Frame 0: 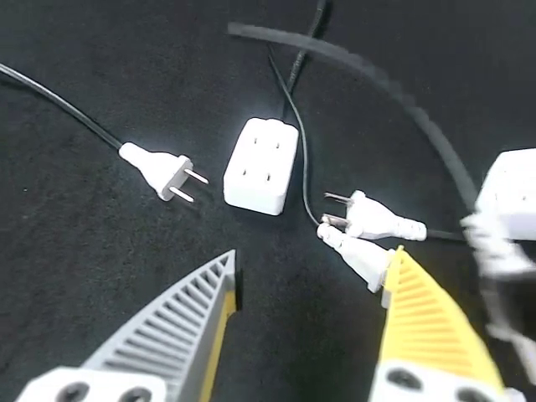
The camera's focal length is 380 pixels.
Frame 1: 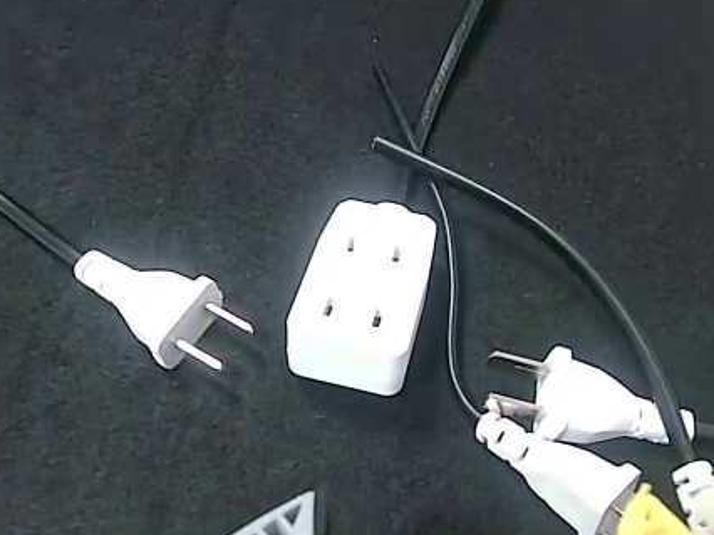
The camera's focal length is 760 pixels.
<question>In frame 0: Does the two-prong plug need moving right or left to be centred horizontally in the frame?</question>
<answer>right</answer>
